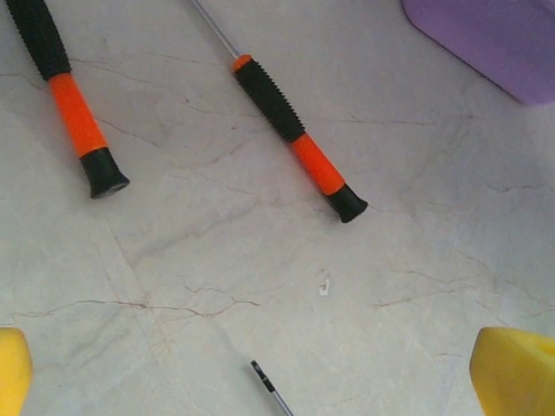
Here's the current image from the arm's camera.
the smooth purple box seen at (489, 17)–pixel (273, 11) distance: 13 cm
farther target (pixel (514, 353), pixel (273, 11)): pixel (273, 11)
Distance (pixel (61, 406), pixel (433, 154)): 23 cm
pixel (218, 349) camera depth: 19 cm
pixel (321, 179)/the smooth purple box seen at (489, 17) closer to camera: pixel (321, 179)
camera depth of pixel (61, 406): 16 cm
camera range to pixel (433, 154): 27 cm
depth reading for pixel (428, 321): 25 cm
